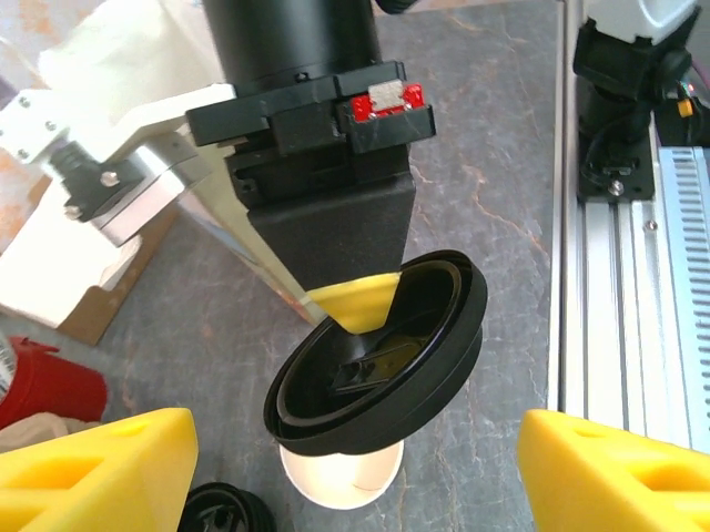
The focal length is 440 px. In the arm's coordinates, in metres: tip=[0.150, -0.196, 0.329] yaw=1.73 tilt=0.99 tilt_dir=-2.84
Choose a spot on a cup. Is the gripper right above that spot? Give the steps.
Cup: pixel (338, 482)
Where the gripper would land: (381, 448)
Gap right in the image ≈ -0.066 m
Gap up in the image ≈ 0.005 m (as if seen from straight overhead; perspective puts the point's pixel below the landing spot)
Image right, in the arm's axes = (cos(yaw), sin(yaw)) = (cos(1.73), sin(1.73)) = (-0.159, 0.987)
Image up, in the arm's axes = (-sin(yaw), cos(yaw)) = (-0.987, -0.159)
Move = gap right × image right + gap up × image up = -0.066 × (-0.159, 0.987) + 0.005 × (-0.987, -0.159) = (0.006, -0.066) m
Goal = tip + move = (0.150, -0.196) + (0.006, -0.066) = (0.156, -0.262) m
Distance to move = √(0.006² + (-0.066)²) = 0.066 m
Lined up (within 0.02 m)? 0.066 ≥ 0.02, so no
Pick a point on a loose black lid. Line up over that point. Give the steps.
Loose black lid: pixel (222, 512)
Where the gripper would land: (381, 448)
Gap right in the image ≈ -0.181 m
Gap up in the image ≈ -0.015 m
Image right, in the arm's axes = (cos(yaw), sin(yaw)) = (cos(1.73), sin(1.73)) = (-0.159, 0.987)
Image up, in the arm's axes = (-sin(yaw), cos(yaw)) = (-0.987, -0.159)
Move = gap right × image right + gap up × image up = -0.181 × (-0.159, 0.987) + (-0.015) × (-0.987, -0.159) = (0.044, -0.176) m
Goal = tip + move = (0.150, -0.196) + (0.044, -0.176) = (0.194, -0.372) m
Distance to move = √(0.044² + (-0.176)²) = 0.181 m
Lined up before the move (within 0.02 m)? 0.181 ≥ 0.02, so no
